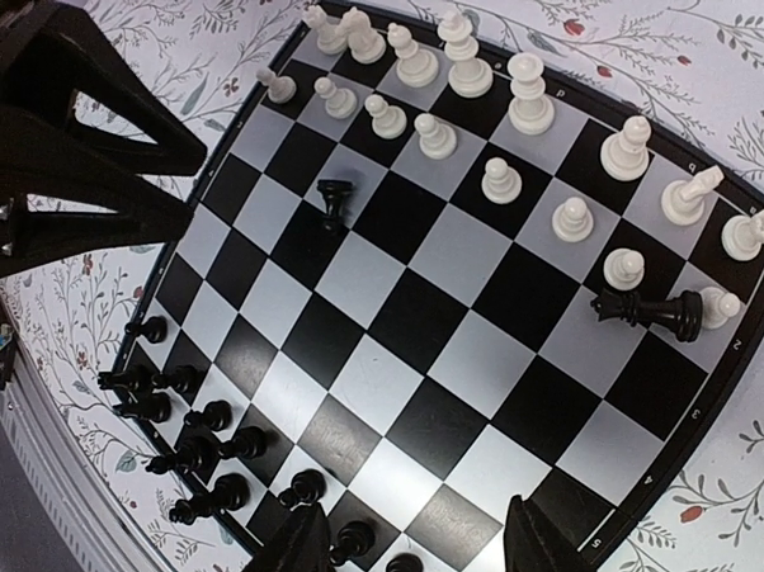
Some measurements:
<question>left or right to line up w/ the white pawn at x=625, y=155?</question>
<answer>Right</answer>
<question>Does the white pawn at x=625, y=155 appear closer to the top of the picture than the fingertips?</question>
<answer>Yes</answer>
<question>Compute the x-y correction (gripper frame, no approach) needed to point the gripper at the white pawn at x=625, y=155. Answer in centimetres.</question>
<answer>8.0 centimetres right / 7.6 centimetres up</answer>
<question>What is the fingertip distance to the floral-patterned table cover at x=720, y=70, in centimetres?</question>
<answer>About 23.3 centimetres</answer>
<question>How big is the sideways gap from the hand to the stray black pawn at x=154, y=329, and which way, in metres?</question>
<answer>0.145 metres left</answer>
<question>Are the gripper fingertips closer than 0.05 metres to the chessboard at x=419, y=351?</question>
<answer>No</answer>
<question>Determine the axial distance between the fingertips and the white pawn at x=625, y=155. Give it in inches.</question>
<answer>About 3.5 inches</answer>
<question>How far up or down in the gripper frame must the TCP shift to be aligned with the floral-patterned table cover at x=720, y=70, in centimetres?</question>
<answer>12.5 centimetres up</answer>
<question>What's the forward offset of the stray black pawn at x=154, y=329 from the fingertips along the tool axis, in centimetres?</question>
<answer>About 12.9 centimetres</answer>
